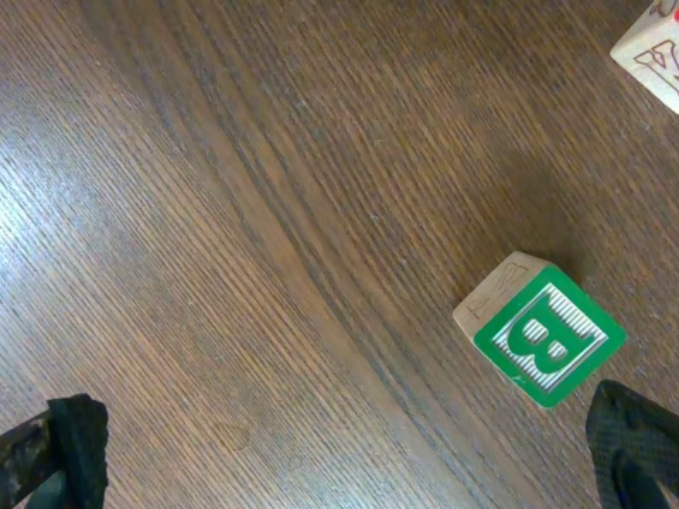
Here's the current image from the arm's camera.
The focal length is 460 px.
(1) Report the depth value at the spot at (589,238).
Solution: 15.4 centimeters
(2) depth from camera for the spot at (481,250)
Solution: 15.5 centimeters
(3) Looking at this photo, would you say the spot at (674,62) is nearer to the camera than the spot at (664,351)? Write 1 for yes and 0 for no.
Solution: 1
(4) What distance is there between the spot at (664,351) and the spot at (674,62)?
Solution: 9.3 centimeters
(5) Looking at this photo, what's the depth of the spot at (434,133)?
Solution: 15.2 centimeters
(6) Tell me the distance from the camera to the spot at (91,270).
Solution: 16.2 centimeters
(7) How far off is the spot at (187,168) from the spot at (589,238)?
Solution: 13.8 centimeters
